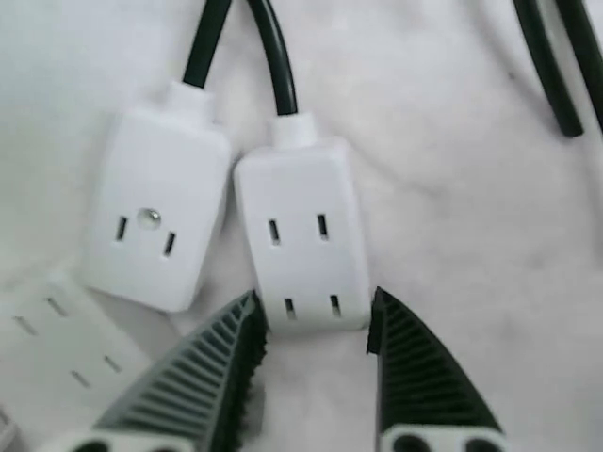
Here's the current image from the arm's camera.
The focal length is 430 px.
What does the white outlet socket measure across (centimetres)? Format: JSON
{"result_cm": 2.9}

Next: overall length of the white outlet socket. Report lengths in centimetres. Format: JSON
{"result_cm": 5.8}

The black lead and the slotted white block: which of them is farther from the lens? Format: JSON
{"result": "slotted white block"}

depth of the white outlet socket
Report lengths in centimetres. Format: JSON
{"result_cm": 10.8}

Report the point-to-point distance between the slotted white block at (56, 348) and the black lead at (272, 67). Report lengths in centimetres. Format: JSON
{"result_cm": 9.8}

